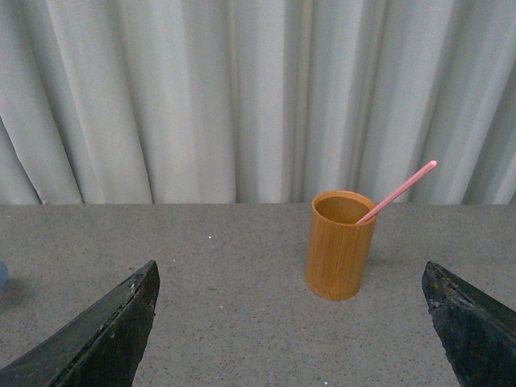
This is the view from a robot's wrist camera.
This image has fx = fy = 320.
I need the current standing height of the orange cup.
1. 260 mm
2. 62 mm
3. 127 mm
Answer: 3. 127 mm
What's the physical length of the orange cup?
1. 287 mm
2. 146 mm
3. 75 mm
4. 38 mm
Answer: 2. 146 mm
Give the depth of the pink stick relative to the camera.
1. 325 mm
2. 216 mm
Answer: 1. 325 mm
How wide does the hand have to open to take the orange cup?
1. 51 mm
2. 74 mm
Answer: 2. 74 mm
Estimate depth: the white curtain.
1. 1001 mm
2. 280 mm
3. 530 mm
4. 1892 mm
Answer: 3. 530 mm
